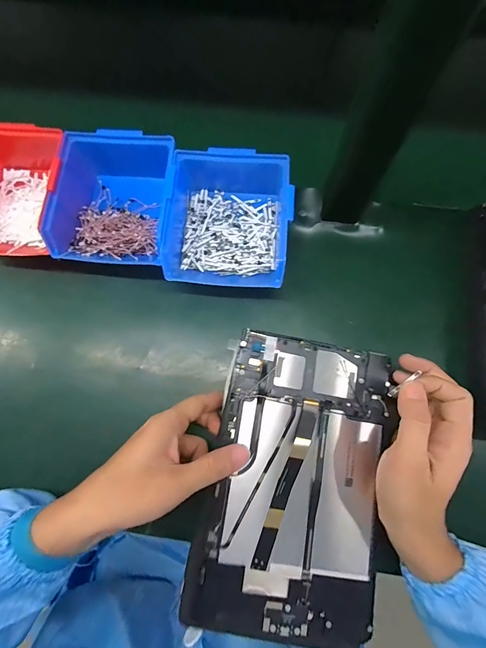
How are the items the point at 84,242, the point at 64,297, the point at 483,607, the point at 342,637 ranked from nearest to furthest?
the point at 483,607, the point at 342,637, the point at 84,242, the point at 64,297

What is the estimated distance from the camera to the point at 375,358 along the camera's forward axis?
32.4cm

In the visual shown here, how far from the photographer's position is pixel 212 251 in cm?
38.0

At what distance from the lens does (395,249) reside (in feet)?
1.47

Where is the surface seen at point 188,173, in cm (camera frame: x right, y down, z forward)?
(-6.3, -17.4, 38.4)

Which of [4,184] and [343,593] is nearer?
[343,593]

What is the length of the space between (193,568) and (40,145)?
1.627 feet

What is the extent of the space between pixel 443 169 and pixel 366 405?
389 mm

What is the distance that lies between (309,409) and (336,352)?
0.06 meters

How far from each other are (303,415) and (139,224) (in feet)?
0.91

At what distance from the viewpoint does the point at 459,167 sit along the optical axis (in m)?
0.47

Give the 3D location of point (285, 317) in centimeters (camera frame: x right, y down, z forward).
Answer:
(4.8, -0.8, 37.4)

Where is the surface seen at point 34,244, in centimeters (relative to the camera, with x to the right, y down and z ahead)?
(-23.8, -9.1, 37.7)

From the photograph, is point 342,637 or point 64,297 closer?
point 342,637

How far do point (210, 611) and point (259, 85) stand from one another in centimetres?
72.7

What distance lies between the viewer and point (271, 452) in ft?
0.97

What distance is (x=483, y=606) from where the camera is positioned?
0.786 ft

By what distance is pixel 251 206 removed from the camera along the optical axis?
1.297 feet

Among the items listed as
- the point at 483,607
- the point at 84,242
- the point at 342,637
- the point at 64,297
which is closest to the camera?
the point at 483,607

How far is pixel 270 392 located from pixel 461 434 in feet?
0.51

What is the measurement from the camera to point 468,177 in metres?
0.47

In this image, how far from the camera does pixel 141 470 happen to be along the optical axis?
0.24 metres

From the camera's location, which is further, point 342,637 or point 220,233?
point 220,233
